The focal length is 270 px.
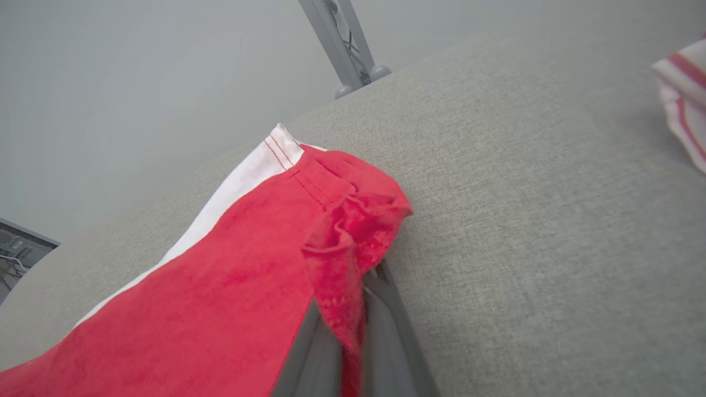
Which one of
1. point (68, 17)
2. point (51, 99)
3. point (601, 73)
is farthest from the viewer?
point (51, 99)

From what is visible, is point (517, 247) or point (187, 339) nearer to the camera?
point (517, 247)

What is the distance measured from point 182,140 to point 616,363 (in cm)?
68.8

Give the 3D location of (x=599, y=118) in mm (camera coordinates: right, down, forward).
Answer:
(115, -47, 122)

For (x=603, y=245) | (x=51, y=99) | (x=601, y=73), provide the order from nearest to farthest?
(x=603, y=245) < (x=601, y=73) < (x=51, y=99)

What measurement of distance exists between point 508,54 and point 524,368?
195 millimetres

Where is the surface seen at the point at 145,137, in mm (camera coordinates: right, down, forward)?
(-427, -171, 550)

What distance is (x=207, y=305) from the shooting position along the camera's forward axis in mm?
144

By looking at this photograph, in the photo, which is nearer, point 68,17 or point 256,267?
point 256,267

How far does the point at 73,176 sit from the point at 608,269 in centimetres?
90.4

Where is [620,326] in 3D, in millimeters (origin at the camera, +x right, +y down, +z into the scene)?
(83, 33, 80)

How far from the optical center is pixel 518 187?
120mm

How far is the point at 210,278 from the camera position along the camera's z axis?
15.3cm

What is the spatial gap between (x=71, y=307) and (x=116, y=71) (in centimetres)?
42.0

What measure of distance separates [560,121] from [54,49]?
0.691 meters

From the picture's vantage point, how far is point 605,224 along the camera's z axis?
0.097 metres

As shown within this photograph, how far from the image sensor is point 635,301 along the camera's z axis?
0.082 meters

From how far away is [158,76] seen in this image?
0.466 meters

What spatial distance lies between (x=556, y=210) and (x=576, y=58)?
11.2 centimetres

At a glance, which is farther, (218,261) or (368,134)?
(368,134)

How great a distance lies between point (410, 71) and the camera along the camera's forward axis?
0.774 ft

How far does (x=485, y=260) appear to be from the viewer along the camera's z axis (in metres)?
0.109

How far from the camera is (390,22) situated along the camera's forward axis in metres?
0.441
